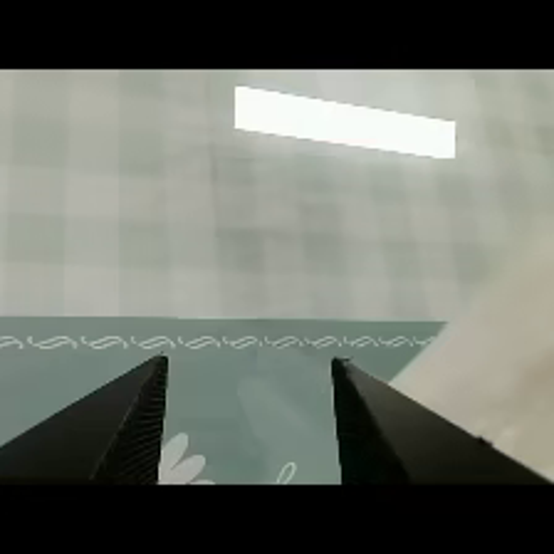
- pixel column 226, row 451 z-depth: 16.4 in
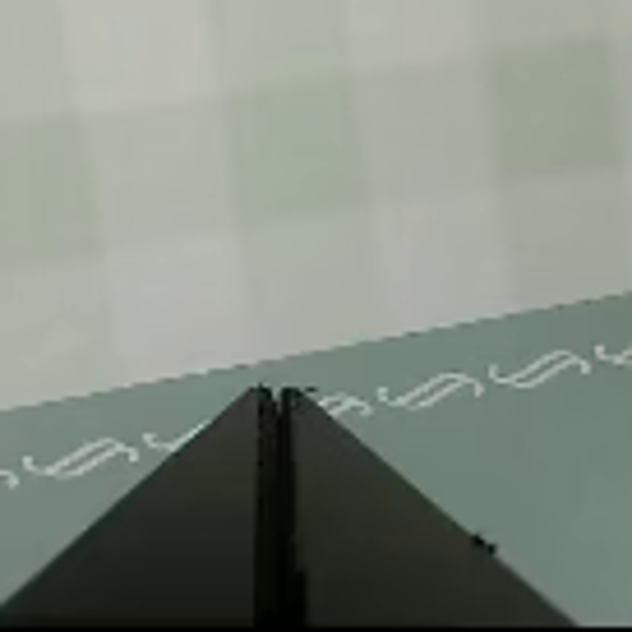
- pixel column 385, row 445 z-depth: 13.2 in
